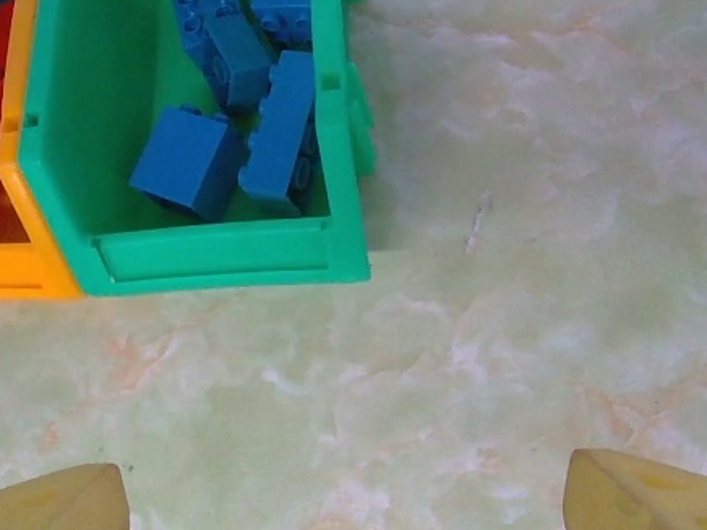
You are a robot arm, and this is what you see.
- Need depth of the point at [93, 312] from the camera. Answer in inches. Tell me briefly.
- It's about 11.5 inches away.
- Depth ordering question: the point at [175, 62] in front of the point at [334, 521] relative to the camera? Yes or no?
- no
- The point at [339, 310]: more than 4.6 inches from the lens or not? Yes or no?
- yes
- How far does the camera sit from the point at [462, 51], in inches? Tell me briefly.
- 11.2 inches from the camera.
- Estimate the distance from the camera to the point at [474, 122]. Answer in inches. Tell me briefly.
- Around 10.9 inches.
